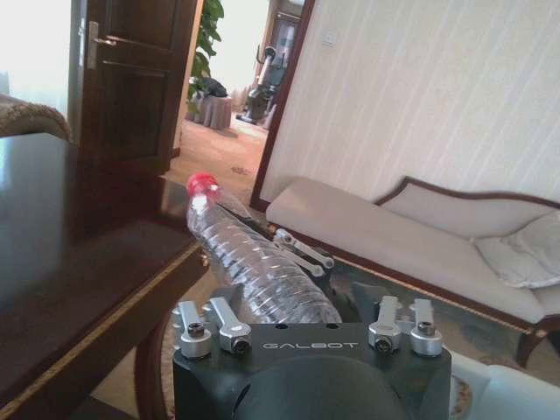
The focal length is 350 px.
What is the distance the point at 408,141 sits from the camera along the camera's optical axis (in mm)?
2149

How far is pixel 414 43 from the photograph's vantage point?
196.5cm

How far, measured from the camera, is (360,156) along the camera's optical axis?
88.69 inches

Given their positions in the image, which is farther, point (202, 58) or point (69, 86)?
point (202, 58)

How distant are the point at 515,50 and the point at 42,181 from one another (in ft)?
7.49

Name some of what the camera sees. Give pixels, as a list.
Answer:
- bottle [253,263]
- pale bench sofa [394,237]

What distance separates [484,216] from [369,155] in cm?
81.2

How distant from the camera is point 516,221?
6.936ft

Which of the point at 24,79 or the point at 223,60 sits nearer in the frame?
the point at 24,79

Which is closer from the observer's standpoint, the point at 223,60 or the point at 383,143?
the point at 383,143

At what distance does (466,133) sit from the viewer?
2.06 metres

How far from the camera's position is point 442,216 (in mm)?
2210

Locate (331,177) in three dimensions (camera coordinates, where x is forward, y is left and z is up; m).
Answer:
(2.363, -0.344, 0.248)

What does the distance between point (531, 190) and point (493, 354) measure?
1.02 m

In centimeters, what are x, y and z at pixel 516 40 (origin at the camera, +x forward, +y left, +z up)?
(185.2, -127.7, 93.5)

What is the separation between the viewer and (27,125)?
1.10 metres

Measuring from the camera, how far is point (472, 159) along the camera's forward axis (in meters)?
2.09

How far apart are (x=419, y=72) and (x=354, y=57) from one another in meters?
0.39
